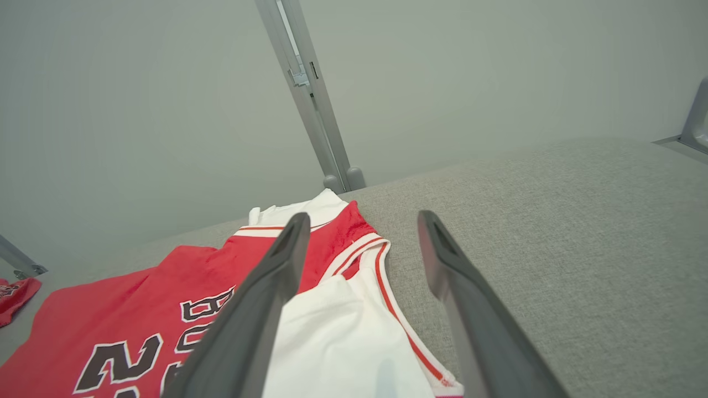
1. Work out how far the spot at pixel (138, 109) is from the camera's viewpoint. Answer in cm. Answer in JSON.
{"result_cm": 54.4}
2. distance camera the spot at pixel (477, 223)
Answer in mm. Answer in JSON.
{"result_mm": 256}
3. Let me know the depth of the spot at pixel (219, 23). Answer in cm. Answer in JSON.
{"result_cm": 47.5}
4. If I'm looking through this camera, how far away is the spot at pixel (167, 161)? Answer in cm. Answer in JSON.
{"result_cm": 61.3}
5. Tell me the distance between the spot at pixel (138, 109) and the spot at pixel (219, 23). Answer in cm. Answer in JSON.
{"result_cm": 25.0}
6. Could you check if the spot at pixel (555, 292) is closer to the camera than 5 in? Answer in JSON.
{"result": false}
